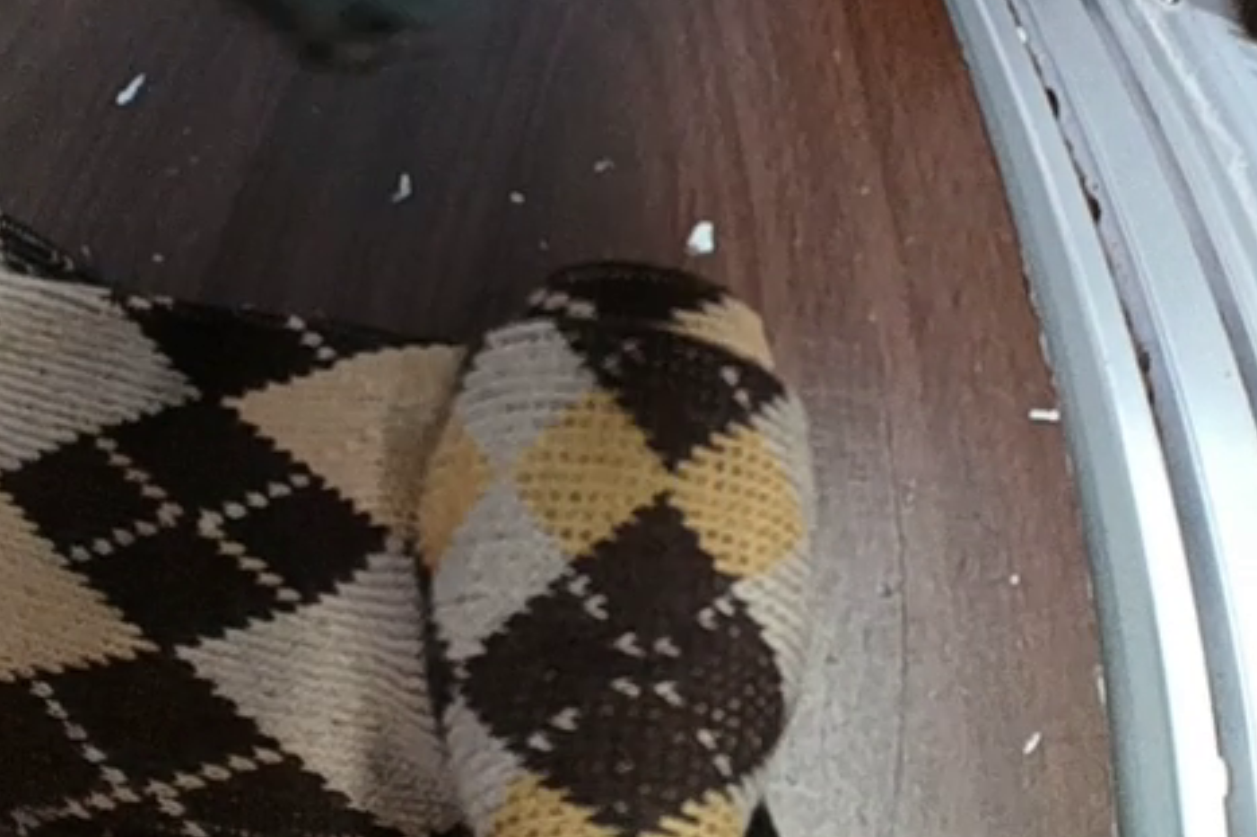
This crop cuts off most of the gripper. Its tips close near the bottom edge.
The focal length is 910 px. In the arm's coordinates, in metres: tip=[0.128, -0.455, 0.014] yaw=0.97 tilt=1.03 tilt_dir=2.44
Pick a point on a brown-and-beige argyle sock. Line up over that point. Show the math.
Brown-and-beige argyle sock: at (82, 544)
Where the gripper would land: (624, 805)
Offset right in the picture ≈ -0.069 m
Offset up in the picture ≈ 0.026 m
Picture right, in the arm's axes = (cos(yaw), sin(yaw)) = (cos(0.97), sin(0.97)) = (0.565, 0.825)
Picture up, in the arm's axes = (-sin(yaw), cos(yaw)) = (-0.825, 0.565)
Move = offset right * picture right + offset up * picture up = -0.069 * (0.565, 0.825) + 0.026 * (-0.825, 0.565) = (-0.060, -0.042) m
Target = tip + move = (0.128, -0.455) + (-0.060, -0.042) = (0.068, -0.497) m
Length of the move = sqrt((-0.060)^2 + (-0.042)^2) = 0.073 m
Lined up to begin with (within 0.02 m)? 0.073 >= 0.02, so no
